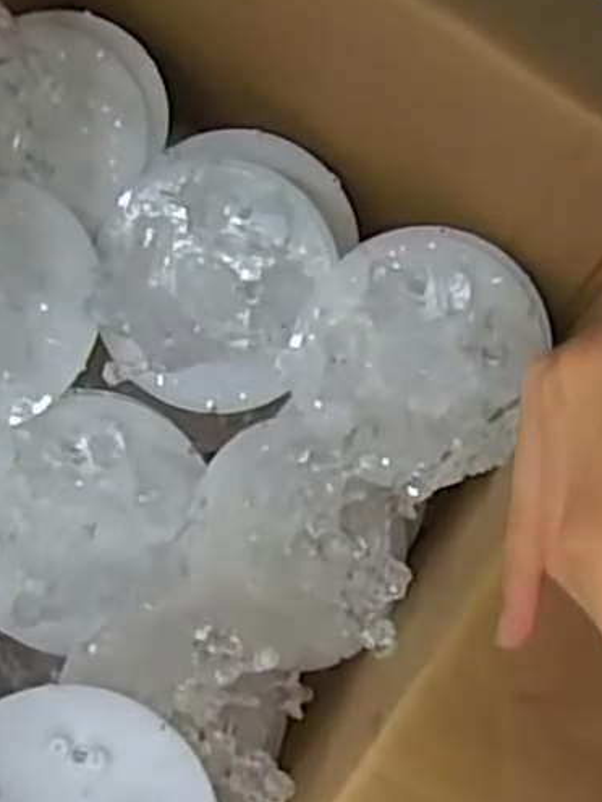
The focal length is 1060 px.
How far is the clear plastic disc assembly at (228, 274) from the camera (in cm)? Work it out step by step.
Endpoints: (226, 131), (226, 415)
Actual span ≈ 14.9 cm
Span in the image = 415 - 131 = 284 px
Distance = focal length * actual span / span in the image = 1060 * 14.9 / 284 = 55.6 cm
